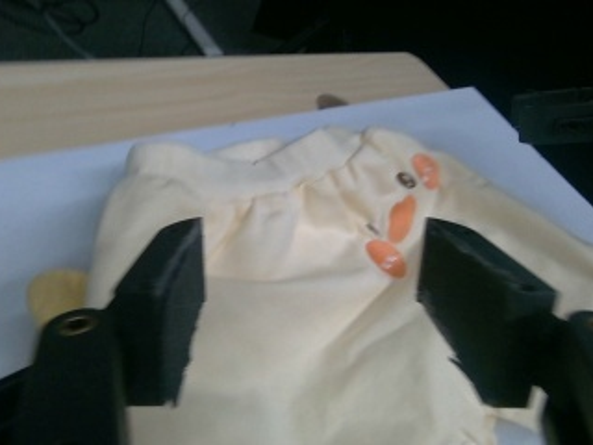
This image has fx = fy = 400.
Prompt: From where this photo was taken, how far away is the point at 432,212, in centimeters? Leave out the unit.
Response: 30.8

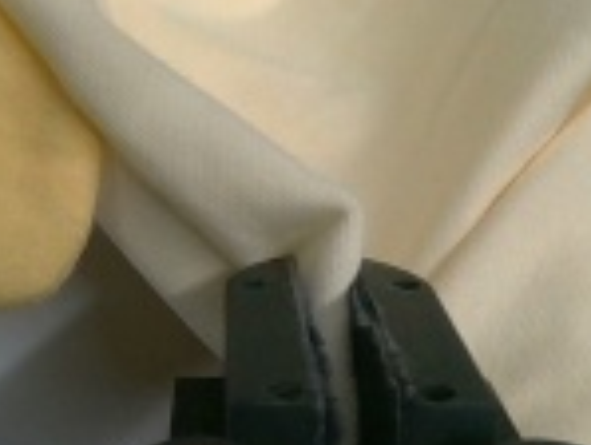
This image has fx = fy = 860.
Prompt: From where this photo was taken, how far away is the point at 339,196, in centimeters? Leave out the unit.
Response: 10.3

